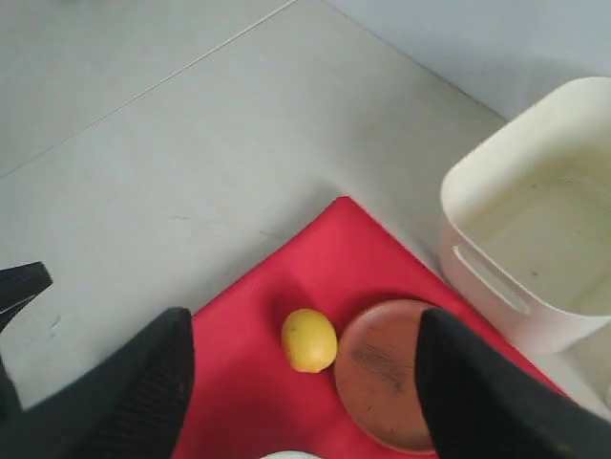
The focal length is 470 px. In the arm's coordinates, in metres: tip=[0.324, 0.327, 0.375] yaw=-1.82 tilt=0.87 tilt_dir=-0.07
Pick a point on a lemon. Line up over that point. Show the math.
Lemon: pixel (307, 338)
Spot straight below the gripper: (380, 433)
Offset right in the picture ≈ -0.064 m
Offset up in the picture ≈ 0.083 m
Picture right, in the arm's axes = (cos(yaw), sin(yaw)) = (cos(-1.82), sin(-1.82)) = (-0.247, -0.969)
Picture up, in the arm's axes = (-sin(yaw), cos(yaw)) = (0.969, -0.247)
Move = offset right × picture right + offset up × picture up = -0.064 × (-0.247, -0.969) + 0.083 × (0.969, -0.247) = (0.096, 0.042) m
New position = tip + move = (0.324, 0.327) + (0.096, 0.042) = (0.420, 0.369) m
Distance to move = √(0.096² + 0.042²) = 0.105 m
Lined up before the move (within 0.02 m)? 0.105 ≥ 0.02, so no
